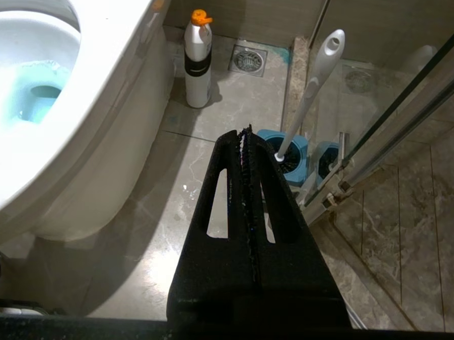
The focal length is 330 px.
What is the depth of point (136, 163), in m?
0.715
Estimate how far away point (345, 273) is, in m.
0.628
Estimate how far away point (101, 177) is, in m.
0.590
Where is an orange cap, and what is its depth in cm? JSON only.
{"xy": [199, 17], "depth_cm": 62.5}
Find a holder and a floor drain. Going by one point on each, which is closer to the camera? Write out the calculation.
Holder: at (287, 154), depth ≈ 60.6 cm
Floor drain: at (248, 60), depth ≈ 92.7 cm
Comparison: 60.6 < 92.7
Answer: holder
